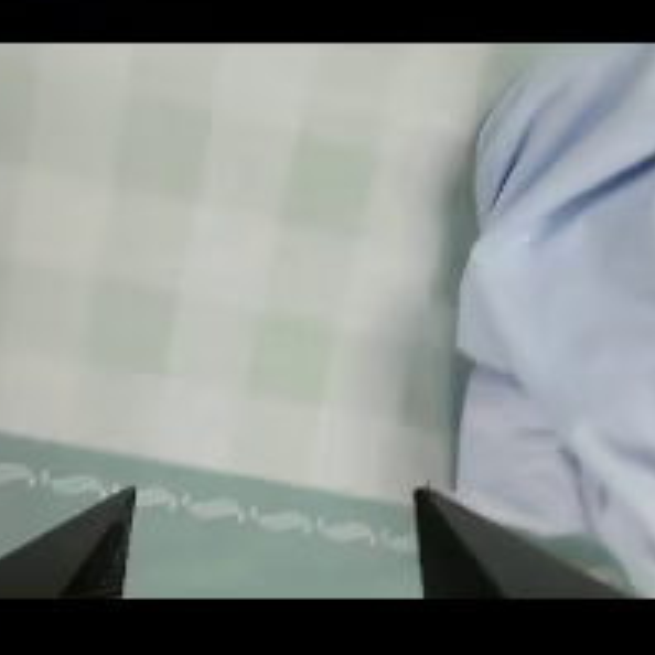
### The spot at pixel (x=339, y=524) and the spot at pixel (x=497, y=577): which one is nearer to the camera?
The spot at pixel (x=497, y=577)

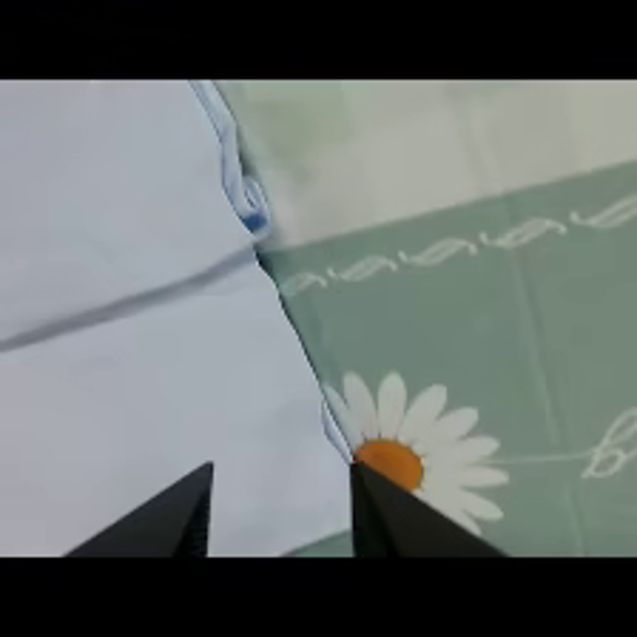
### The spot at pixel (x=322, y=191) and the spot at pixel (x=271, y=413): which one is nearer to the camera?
The spot at pixel (x=322, y=191)

